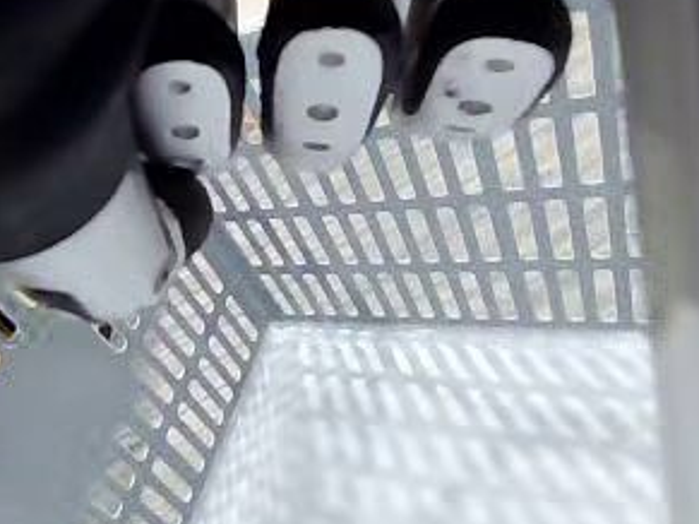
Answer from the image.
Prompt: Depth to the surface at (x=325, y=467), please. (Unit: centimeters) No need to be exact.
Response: 34

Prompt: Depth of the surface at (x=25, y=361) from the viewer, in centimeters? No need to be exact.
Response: 25

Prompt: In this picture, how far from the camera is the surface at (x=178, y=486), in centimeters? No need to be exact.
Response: 33

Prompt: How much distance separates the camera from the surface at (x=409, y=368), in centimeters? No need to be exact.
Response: 36

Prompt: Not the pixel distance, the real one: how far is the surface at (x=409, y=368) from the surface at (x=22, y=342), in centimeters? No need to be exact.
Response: 18

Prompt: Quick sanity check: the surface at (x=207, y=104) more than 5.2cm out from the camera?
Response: yes

